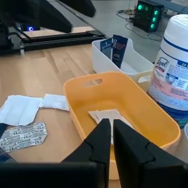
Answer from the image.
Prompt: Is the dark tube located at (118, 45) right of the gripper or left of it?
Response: right

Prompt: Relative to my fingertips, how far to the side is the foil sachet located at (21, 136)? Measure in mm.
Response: left: 153 mm

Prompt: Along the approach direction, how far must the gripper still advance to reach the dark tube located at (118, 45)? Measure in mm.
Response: 426 mm

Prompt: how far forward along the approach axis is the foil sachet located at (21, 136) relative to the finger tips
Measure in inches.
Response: 7.5 in

